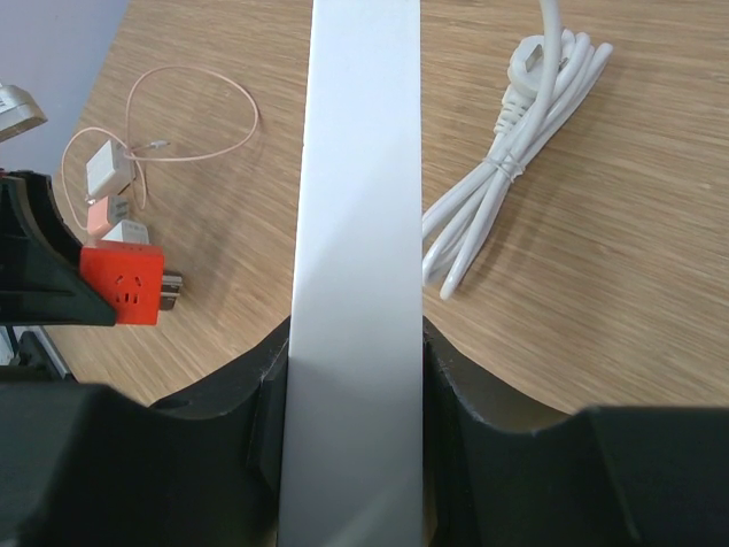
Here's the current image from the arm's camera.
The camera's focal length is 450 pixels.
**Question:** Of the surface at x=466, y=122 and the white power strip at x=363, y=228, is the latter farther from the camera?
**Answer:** Nope.

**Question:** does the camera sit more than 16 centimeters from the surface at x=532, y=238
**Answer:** Yep.

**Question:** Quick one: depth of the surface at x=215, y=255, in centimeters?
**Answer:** 43.8

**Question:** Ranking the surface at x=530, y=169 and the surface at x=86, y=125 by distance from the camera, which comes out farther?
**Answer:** surface at x=86, y=125

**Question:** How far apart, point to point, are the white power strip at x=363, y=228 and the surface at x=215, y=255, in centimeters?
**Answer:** 35.8

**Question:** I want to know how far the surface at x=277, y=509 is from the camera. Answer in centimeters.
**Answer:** 9.4

